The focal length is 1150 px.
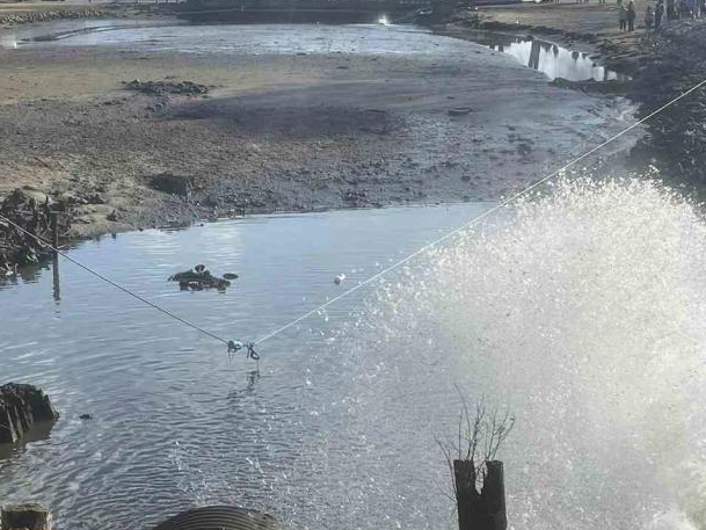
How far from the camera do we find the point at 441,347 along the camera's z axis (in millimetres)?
16848

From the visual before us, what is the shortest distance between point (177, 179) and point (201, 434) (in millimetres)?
14105

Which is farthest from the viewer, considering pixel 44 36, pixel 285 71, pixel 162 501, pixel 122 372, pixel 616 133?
pixel 44 36

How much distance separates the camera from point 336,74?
156 ft

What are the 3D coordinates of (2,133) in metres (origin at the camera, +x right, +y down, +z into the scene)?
(-9.73, -3.65, 31.62)

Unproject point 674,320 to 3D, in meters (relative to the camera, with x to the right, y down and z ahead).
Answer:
(4.61, 0.80, 16.85)

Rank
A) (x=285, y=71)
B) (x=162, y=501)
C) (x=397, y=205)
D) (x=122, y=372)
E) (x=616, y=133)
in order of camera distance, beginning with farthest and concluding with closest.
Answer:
(x=285, y=71)
(x=616, y=133)
(x=397, y=205)
(x=122, y=372)
(x=162, y=501)

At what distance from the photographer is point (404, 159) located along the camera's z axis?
1200 inches

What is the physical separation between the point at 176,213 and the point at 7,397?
1204 cm

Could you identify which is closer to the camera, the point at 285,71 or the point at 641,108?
the point at 641,108

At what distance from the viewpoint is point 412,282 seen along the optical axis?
65.8 ft

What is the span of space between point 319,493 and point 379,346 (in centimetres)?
479

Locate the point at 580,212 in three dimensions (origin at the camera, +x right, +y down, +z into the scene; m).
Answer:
(4.26, -0.98, 22.00)

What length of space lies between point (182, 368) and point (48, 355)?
217 centimetres

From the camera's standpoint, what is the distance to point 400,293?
19.4m

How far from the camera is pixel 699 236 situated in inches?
840

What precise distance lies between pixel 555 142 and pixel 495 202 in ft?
22.5

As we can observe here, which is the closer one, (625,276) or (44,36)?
(625,276)

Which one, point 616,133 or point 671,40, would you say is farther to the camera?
point 671,40

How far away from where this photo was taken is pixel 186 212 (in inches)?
1016

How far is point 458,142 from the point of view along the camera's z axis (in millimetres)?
32611

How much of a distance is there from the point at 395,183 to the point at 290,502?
1671cm

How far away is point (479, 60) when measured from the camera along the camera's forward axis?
55.4m
